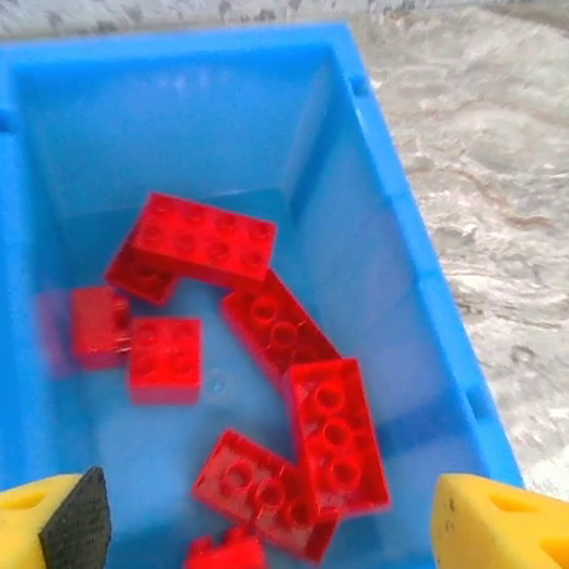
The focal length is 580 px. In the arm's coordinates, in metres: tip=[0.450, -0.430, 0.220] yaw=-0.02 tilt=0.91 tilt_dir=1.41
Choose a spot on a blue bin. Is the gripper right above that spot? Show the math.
Blue bin: at (160, 58)
Going straight down, the gripper lands at: (197, 546)
Error right in the picture ≈ -0.030 m
Error up in the picture ≈ 0.177 m
Picture right, in the arm's axes = (cos(yaw), sin(yaw)) = (cos(-0.02), sin(-0.02)) = (1.000, -0.020)
Picture up, in the arm's axes = (-sin(yaw), cos(yaw)) = (0.020, 1.000)
Move = error right × picture right + error up × picture up = -0.030 × (1.000, -0.020) + 0.177 × (0.020, 1.000) = (-0.026, 0.178) m
Target = tip + move = (0.450, -0.430) + (-0.026, 0.178) = (0.424, -0.252) m
Length of the move = √((-0.026)² + 0.178²) = 0.180 m
Lined up (within 0.02 m)? 0.180 ≥ 0.02, so no
